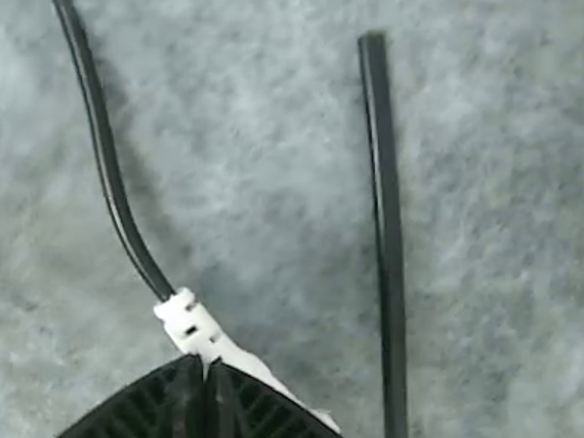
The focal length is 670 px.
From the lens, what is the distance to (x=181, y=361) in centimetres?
12.5

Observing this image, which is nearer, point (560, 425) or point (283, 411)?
point (283, 411)

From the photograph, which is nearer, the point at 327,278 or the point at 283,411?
the point at 283,411

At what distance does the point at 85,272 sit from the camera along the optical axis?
0.13 metres

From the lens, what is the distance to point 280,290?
0.430 feet

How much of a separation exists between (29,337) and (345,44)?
0.266ft

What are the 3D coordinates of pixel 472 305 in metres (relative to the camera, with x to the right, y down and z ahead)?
(0.036, 0.017, 0.136)

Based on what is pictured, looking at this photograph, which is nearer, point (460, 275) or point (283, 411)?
point (283, 411)

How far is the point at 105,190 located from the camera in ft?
0.40

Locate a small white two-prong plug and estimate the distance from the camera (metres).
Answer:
(194, 322), 0.128 metres

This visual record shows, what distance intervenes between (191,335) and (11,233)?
3.9 cm

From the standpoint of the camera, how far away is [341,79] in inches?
4.83

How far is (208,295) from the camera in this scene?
0.426 feet

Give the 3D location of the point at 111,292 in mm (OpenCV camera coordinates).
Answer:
(-35, 14, 128)

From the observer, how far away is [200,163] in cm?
12.3

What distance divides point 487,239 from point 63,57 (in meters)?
0.09

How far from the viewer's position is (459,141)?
12.8 centimetres

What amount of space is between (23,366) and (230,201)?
0.05 metres
